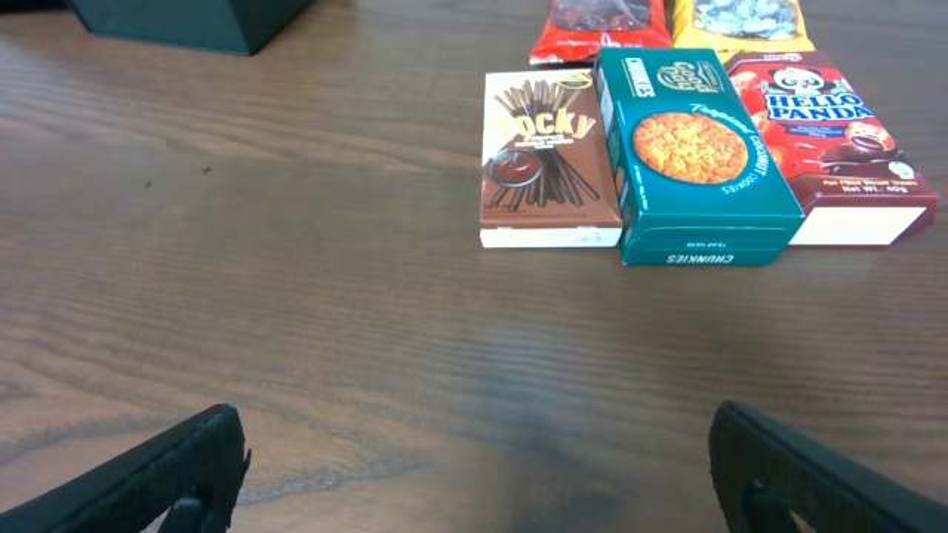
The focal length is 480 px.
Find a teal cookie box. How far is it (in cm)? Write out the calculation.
Location: (689, 151)
Edges: (612, 168), (763, 144)
Size in the image = sqrt((763 - 612)^2 + (168 - 144)^2) = 153 px
Physical size: about 7.8 cm
Distance from the camera = focal length * physical size / size in the image = 480 * 7.8 / 153 = 24.5 cm
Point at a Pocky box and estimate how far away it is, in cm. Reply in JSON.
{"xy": [541, 160], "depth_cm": 27.8}
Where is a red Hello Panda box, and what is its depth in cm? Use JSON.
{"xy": [839, 141], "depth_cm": 26.1}
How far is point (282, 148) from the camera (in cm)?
33.4
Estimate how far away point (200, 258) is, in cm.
27.5
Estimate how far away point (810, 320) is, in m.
0.236
